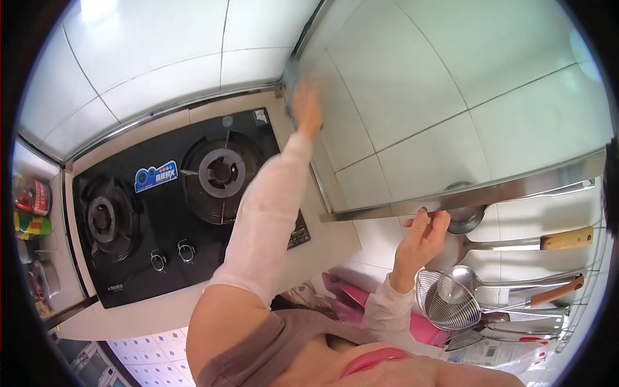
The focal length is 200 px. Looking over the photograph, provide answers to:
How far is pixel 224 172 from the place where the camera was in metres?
0.457

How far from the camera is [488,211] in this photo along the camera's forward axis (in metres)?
0.245

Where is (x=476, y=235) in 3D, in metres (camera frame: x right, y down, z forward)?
(0.289, 0.079, 0.266)

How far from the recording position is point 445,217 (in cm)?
25.1

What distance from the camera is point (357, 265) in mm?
655

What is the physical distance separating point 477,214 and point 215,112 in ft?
2.230

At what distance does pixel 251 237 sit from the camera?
27.9 cm

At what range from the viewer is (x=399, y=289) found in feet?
0.947

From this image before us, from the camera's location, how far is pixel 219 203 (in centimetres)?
45.7

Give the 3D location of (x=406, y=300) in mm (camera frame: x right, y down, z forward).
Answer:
(163, 198, 297)

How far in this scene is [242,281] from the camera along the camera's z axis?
0.677 ft

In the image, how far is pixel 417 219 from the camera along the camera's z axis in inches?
10.47

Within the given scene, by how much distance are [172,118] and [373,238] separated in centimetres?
76.4

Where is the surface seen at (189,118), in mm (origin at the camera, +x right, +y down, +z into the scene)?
(-373, -215, 467)

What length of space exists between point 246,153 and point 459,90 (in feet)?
1.654

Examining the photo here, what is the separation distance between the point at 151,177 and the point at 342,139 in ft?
1.706

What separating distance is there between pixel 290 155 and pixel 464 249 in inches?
15.36
